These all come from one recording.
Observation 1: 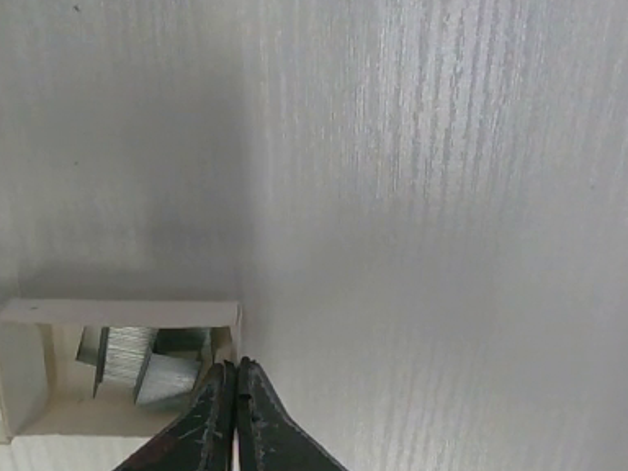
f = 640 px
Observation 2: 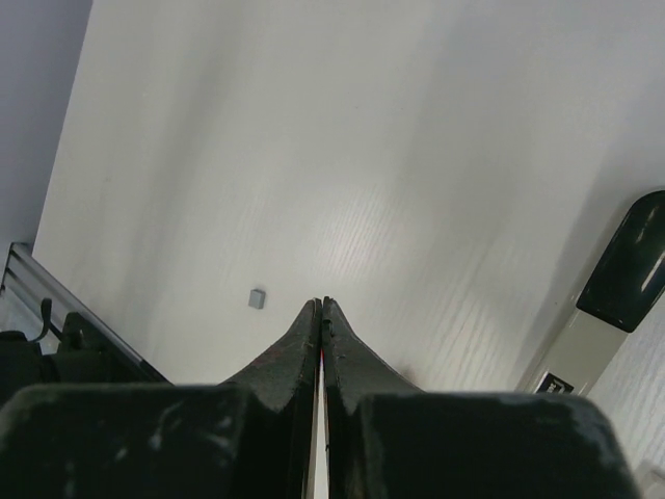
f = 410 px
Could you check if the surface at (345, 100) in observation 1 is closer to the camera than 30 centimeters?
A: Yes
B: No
A
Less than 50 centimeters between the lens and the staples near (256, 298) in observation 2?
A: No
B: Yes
B
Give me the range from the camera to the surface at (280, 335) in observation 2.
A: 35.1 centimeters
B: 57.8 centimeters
A
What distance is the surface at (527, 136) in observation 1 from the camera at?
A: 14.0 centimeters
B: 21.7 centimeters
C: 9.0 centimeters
A
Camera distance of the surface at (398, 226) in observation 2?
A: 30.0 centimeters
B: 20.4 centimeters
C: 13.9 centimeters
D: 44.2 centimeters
A
